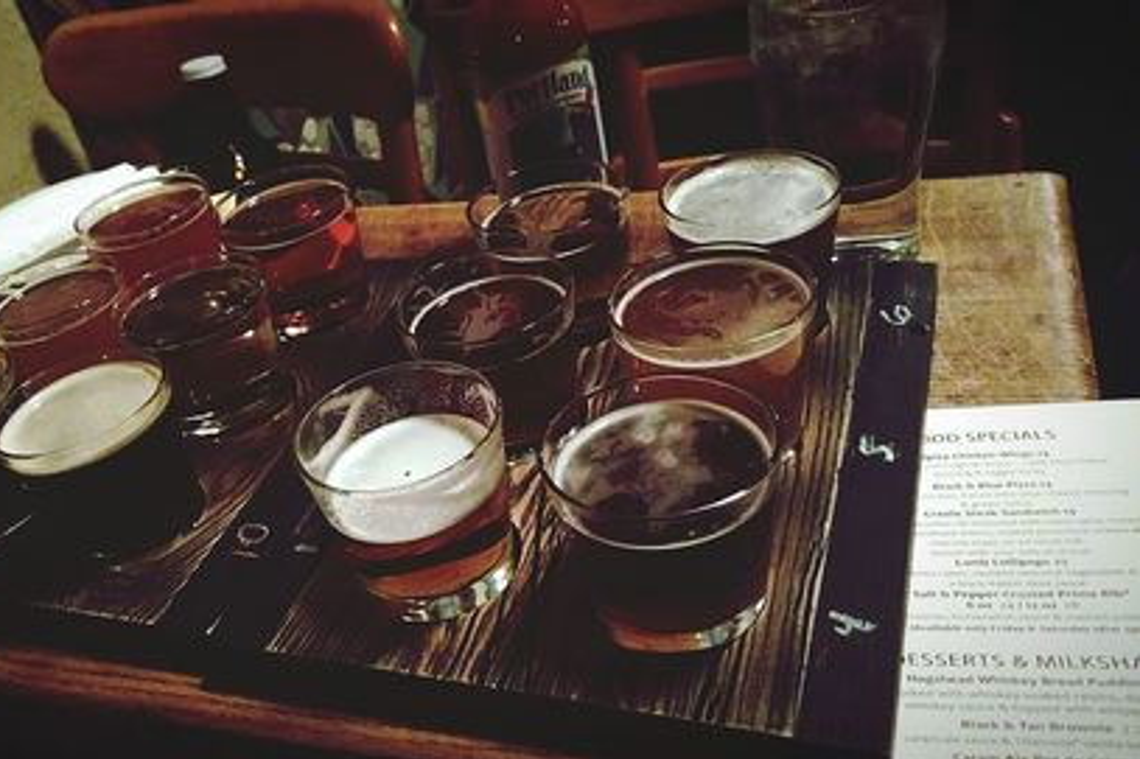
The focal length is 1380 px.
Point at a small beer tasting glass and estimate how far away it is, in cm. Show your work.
Position in the image: (668, 508)
Endpoints: (648, 376), (687, 651)
Span in the image = √((687 − 648)² + (651 − 376)²) = 278 px
Real span ≈ 8.2 cm
Distance from the camera = focal length × real span ÷ span in the image = 1380 × 8.2 ÷ 278 = 40.7 cm
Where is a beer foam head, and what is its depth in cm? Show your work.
Position in the image: (659, 469)
Endpoints: (558, 488), (768, 446)
Span in the image = √((768 − 558)² + (488 − 446)²) = 214 px
Real span ≈ 6.5 cm
Distance from the camera = focal length × real span ÷ span in the image = 1380 × 6.5 ÷ 214 = 41.9 cm
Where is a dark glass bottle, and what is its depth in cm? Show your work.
Position in the image: (217, 130)
Endpoints: (189, 60), (236, 183)
Span in the image = √((236 − 189)² + (183 − 60)²) = 132 px
Real span ≈ 7.3 cm
Distance from the camera = focal length × real span ÷ span in the image = 1380 × 7.3 ÷ 132 = 76.3 cm
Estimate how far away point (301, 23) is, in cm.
86.8
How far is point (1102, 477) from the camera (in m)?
0.461
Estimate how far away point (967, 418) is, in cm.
49.3
